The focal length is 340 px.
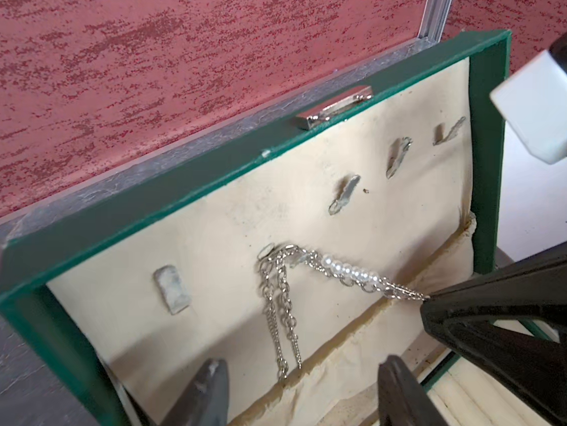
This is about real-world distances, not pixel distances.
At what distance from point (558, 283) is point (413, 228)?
8.5 cm

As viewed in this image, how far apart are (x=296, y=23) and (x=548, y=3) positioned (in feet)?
1.295

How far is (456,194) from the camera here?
0.216 m

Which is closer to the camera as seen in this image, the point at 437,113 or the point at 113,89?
the point at 437,113

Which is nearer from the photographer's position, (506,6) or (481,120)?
(481,120)

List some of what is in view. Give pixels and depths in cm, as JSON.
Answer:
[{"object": "open box", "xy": [115, 216], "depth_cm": 10.6}, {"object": "lid pocket", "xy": [345, 383], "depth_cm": 19.7}, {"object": "hook", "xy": [293, 258], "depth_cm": 15.9}, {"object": "raised lid", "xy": [221, 203], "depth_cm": 13.3}]

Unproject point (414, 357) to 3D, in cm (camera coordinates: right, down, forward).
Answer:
(8.4, 8.5, 22.2)

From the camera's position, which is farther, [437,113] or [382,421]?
[437,113]

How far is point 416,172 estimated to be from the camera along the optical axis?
188mm

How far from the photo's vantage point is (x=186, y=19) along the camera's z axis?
1.239ft

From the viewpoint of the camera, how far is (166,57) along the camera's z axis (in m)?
0.393

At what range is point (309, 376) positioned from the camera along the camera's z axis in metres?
0.187

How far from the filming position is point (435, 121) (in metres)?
0.181

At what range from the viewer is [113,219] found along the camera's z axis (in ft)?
0.345

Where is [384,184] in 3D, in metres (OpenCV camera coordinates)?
(0.054, -0.015, 0.177)

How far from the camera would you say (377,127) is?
0.526ft

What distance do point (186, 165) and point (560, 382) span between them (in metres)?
0.166

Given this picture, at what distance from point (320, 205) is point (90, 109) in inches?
13.25
